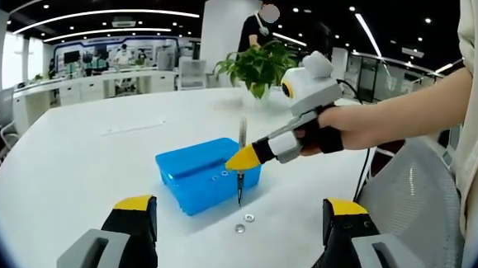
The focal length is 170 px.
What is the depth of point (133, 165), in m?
0.316
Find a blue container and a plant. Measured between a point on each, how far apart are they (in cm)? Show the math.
Blue container: pixel (194, 172), depth ≈ 32.3 cm
Plant: pixel (260, 67), depth ≈ 70.5 cm
Gap in the image plane ≈ 35.8 cm
Depth gap = 70.5 - 32.3 = 38.2 cm
Straight-line distance = sqrt(gap in the image plane^2 + depth gap^2) = sqrt(35.8^2 + 38.2^2) = 52.4 cm
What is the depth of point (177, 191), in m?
0.208
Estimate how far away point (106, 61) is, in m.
3.720
